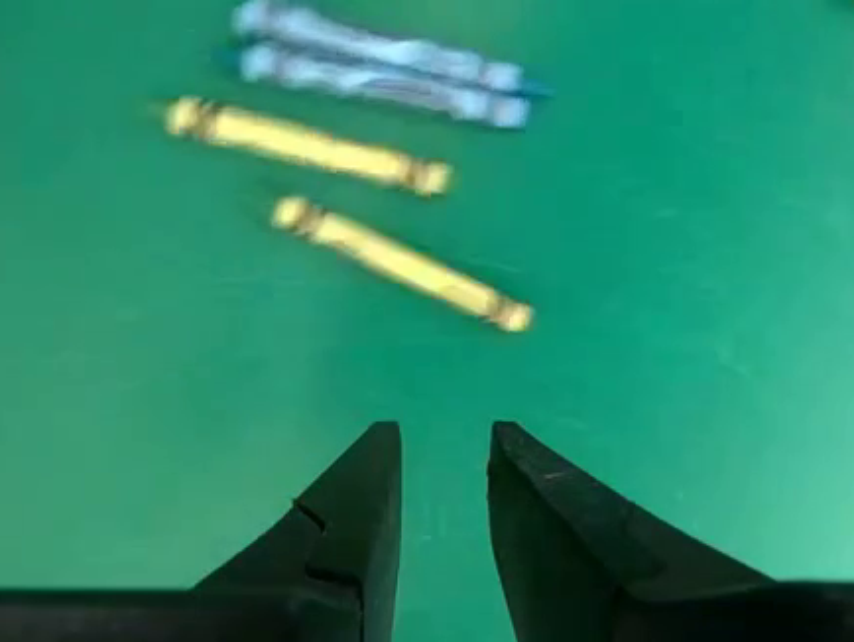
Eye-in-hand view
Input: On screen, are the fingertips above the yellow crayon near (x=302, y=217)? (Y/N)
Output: N.
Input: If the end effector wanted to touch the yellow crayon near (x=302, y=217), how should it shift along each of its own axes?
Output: 37 mm left; 27 mm up; 90 mm forward.
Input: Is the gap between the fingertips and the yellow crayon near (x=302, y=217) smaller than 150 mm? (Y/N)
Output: Y.
